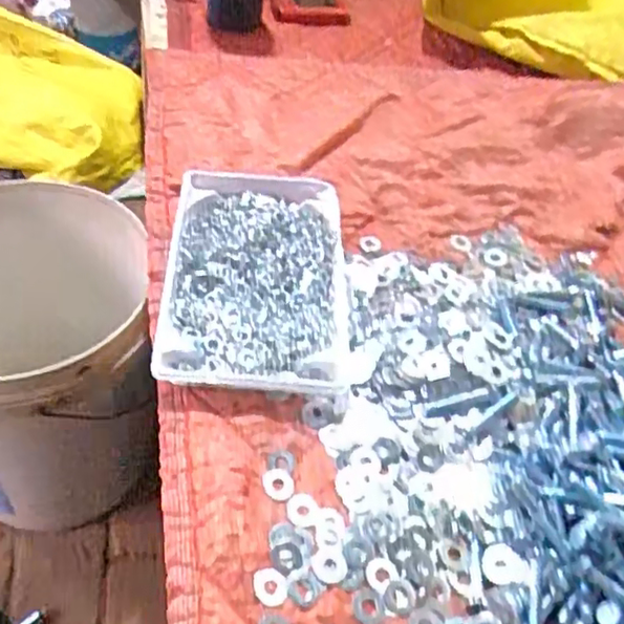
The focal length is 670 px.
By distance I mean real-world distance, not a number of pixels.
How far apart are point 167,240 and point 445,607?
1.203 ft

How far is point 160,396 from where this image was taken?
515 mm

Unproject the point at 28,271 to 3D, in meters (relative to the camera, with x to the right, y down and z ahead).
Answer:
(-0.365, -0.053, 0.838)

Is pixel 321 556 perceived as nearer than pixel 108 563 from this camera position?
Yes

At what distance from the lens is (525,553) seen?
46.6cm

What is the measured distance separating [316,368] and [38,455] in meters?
0.382

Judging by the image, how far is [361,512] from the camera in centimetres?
48.5

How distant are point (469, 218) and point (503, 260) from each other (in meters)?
0.058

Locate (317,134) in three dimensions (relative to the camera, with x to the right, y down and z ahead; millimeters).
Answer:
(5, -192, 722)

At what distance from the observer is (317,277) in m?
0.596

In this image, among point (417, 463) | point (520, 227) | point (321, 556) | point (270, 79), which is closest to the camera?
point (321, 556)

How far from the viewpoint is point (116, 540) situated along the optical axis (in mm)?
885

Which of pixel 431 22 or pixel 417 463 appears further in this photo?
pixel 431 22

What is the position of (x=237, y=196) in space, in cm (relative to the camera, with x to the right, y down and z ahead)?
(-7.2, -11.1, 63.6)

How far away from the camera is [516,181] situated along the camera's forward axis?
2.351 feet

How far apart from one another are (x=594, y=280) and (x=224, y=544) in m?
0.419

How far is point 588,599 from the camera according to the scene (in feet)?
1.448

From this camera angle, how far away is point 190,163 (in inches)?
26.05

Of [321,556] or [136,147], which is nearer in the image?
[321,556]

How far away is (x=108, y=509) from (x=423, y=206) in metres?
0.558

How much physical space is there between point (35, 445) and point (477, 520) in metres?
0.468

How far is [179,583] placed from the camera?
0.437 meters

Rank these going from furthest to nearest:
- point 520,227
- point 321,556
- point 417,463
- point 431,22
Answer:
point 431,22 → point 520,227 → point 417,463 → point 321,556
